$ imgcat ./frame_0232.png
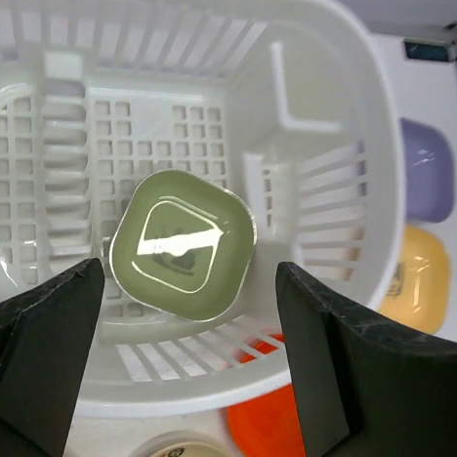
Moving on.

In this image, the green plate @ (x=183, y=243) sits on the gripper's left.
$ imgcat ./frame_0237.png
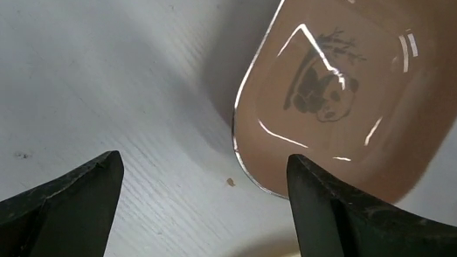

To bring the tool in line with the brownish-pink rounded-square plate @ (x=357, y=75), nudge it right.
